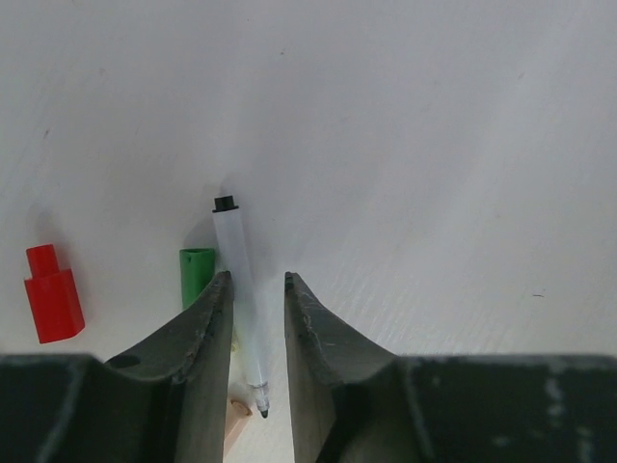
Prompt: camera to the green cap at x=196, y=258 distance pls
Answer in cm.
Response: About 14.7 centimetres

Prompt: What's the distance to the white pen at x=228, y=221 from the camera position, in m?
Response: About 0.151 metres

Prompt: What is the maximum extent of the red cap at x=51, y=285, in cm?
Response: About 3.3 centimetres

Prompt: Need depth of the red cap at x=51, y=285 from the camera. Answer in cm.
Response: About 14.3 centimetres

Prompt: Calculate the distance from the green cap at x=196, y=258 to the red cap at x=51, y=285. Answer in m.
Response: About 0.051 metres

